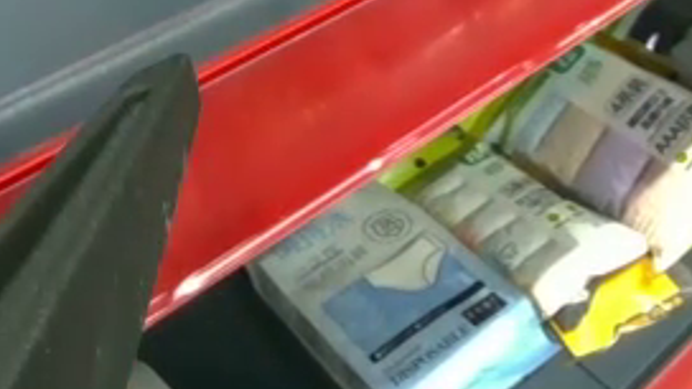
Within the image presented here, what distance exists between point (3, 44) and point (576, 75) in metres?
0.526

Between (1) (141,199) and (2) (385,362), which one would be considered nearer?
(1) (141,199)

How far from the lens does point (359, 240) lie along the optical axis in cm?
58.8

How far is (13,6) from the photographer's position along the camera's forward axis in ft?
0.589

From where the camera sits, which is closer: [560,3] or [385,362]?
[560,3]

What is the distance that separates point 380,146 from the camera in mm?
190

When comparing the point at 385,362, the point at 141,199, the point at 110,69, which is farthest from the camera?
the point at 385,362

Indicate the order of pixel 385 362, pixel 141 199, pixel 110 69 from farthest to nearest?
1. pixel 385 362
2. pixel 110 69
3. pixel 141 199

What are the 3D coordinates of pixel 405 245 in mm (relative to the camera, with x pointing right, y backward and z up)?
(42, -581, -35)

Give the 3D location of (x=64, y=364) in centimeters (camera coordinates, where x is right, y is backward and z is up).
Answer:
(-2.8, -9.1, -1.7)

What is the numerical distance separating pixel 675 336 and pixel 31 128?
515 millimetres

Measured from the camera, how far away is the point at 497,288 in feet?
1.810

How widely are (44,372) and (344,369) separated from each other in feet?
1.498

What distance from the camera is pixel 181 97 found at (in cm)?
12.9

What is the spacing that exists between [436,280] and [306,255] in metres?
0.092

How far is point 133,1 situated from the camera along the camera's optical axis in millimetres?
174

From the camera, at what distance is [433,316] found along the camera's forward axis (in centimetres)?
54.1

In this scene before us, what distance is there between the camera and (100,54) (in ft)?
0.535

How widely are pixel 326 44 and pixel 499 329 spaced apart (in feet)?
1.285

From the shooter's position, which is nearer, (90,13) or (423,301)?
(90,13)

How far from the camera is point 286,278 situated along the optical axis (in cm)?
57.4

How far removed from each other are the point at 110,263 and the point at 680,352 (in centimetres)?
53.9

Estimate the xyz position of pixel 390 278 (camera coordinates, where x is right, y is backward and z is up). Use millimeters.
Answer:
(31, -563, -56)
